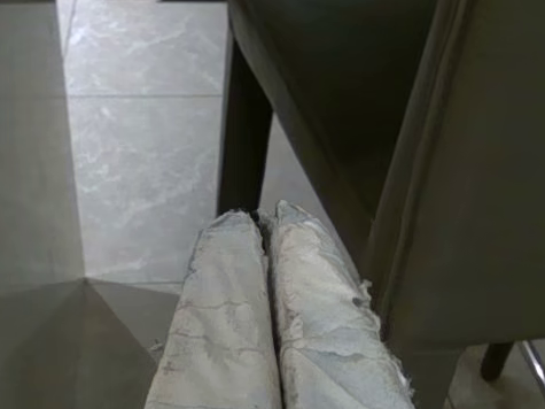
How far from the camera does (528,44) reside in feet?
0.841

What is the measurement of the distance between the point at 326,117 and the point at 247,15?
16.7cm

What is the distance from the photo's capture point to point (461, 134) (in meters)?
0.279

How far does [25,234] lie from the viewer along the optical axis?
0.605 m

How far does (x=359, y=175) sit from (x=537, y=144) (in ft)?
0.428

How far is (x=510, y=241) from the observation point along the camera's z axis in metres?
0.308

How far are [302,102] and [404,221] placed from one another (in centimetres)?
17.3

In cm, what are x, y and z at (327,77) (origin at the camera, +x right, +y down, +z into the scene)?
(3.4, -8.0, 48.7)

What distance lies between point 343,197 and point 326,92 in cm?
9.7

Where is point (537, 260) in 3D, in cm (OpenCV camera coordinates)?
(10.9, 2.4, 31.8)

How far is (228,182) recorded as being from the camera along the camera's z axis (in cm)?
73.0

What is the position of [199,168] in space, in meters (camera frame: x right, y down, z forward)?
(-0.136, -0.065, 1.360)

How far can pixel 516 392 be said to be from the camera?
3.256ft

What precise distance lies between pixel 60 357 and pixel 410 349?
549 millimetres

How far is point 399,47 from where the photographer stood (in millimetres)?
526

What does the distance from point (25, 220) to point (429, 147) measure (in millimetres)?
416

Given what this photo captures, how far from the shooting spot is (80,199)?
49.64 inches

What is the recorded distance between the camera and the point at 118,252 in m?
1.156
